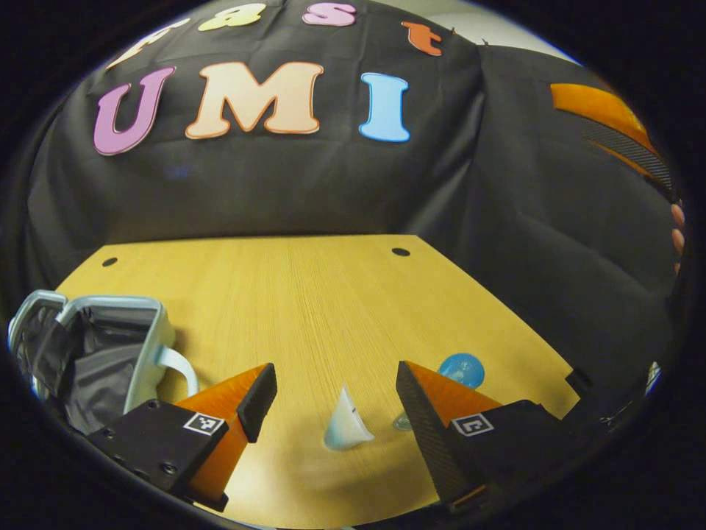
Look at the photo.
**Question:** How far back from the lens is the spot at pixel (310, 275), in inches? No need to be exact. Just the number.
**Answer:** 19

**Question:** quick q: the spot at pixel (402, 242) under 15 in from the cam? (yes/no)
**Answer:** No

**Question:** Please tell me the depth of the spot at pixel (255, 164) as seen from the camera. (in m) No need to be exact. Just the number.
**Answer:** 0.52

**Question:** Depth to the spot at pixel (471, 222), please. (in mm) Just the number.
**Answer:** 777

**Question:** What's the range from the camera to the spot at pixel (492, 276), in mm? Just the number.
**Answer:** 727

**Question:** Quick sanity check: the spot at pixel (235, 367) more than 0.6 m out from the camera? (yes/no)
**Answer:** No

